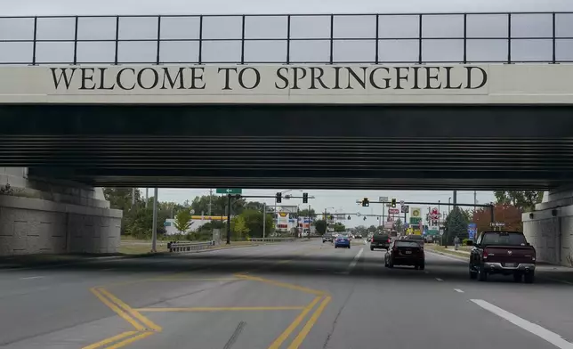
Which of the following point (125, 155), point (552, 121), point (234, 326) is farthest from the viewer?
point (125, 155)

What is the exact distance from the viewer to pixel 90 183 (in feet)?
165

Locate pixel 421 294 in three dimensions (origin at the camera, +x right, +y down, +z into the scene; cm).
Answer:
(403, 358, 2147)

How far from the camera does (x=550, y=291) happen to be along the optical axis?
78.1ft

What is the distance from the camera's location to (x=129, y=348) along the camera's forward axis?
34.6 feet

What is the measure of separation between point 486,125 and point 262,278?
1004cm

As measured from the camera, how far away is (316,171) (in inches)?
1539

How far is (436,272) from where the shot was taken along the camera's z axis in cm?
3453

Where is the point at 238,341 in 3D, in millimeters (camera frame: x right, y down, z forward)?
(-770, 2649, 11391)

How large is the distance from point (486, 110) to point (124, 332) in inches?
681

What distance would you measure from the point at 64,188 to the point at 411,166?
2328 centimetres

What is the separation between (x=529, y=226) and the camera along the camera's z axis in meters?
52.9

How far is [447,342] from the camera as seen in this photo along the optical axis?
1170 cm

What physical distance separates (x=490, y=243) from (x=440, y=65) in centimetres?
734

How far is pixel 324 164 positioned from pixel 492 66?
11.9 m

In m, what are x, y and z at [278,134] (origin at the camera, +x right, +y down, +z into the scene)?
(-0.29, -1.51, 27.34)

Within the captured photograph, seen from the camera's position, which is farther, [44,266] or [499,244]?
[44,266]

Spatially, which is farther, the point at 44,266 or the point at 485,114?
the point at 44,266

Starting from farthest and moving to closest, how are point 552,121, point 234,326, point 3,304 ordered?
point 552,121 → point 3,304 → point 234,326

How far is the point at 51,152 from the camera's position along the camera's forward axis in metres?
33.3

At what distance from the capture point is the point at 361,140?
91.9ft

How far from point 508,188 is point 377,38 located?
27.3m

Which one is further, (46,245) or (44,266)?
(46,245)
